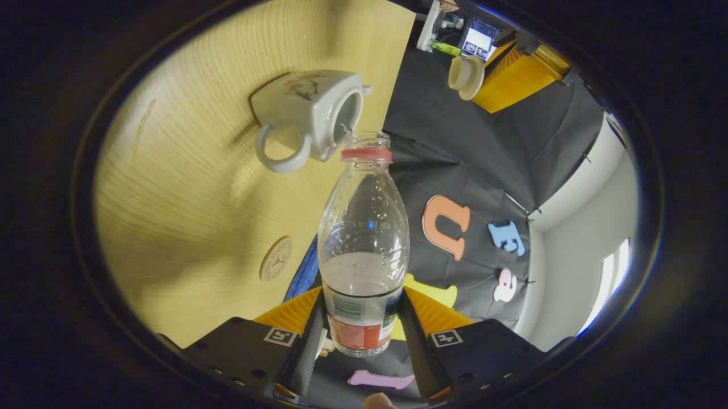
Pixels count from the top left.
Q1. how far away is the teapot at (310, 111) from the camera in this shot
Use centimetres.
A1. The teapot at (310, 111) sits about 6.4 cm away.

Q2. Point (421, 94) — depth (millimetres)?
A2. That's 793 mm.

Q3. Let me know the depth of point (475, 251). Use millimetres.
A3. 865 mm.

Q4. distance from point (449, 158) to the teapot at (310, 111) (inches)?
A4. Looks like 49.1 in.

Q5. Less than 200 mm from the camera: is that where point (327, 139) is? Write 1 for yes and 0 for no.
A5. 1

